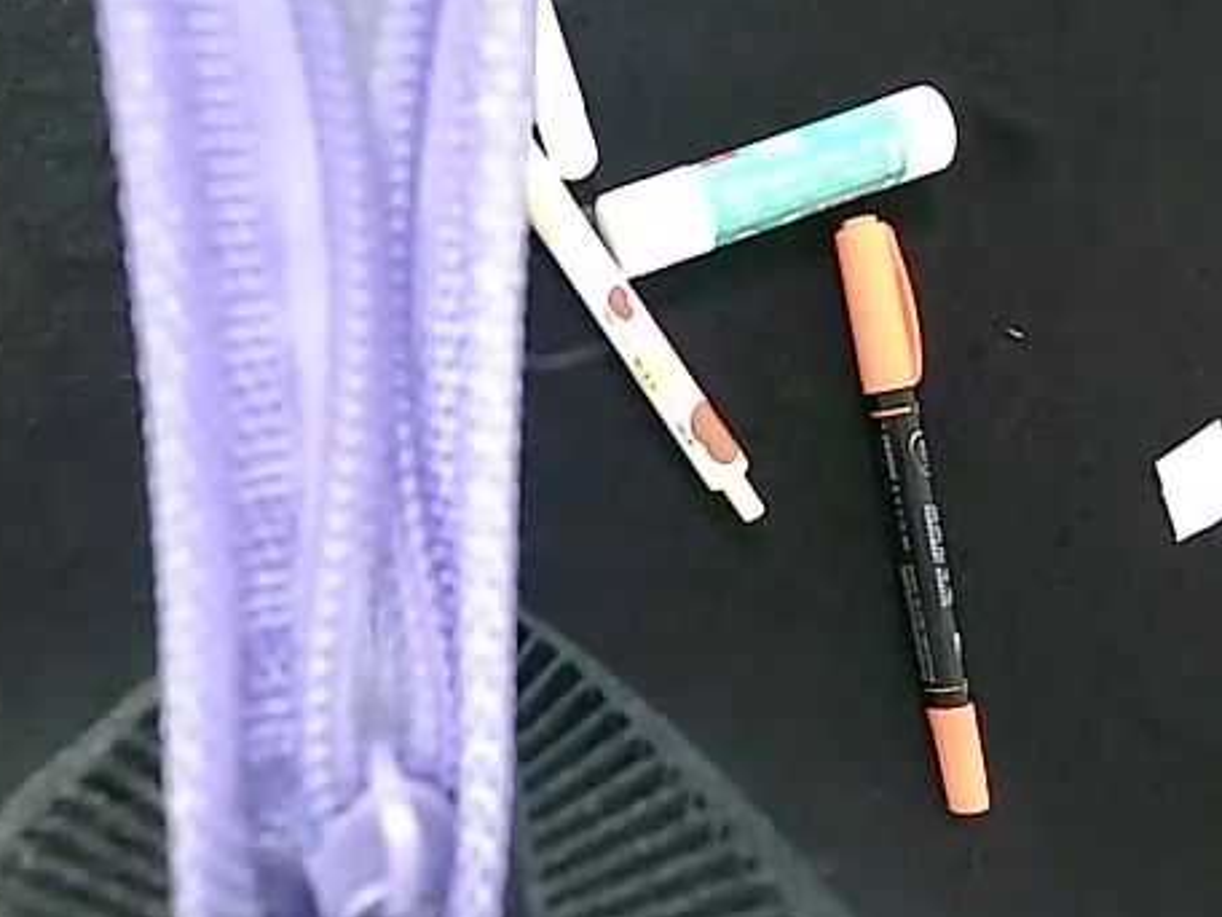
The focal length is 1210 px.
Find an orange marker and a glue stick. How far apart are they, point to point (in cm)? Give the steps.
Orange marker: pixel (877, 280), depth: about 27.5 cm
Glue stick: pixel (684, 213), depth: about 26.6 cm
Offset across the image: about 4.7 cm
Depth offset = 27.5 - 26.6 = 0.9 cm
Total distance = sqrt(offset across the image^2 + depth offset^2) = sqrt(4.7^2 + 0.9^2) = 4.8 cm
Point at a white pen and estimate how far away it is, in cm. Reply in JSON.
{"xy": [703, 435], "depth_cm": 27.3}
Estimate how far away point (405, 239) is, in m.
0.098
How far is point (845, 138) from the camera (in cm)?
26.8
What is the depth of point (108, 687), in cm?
26.5
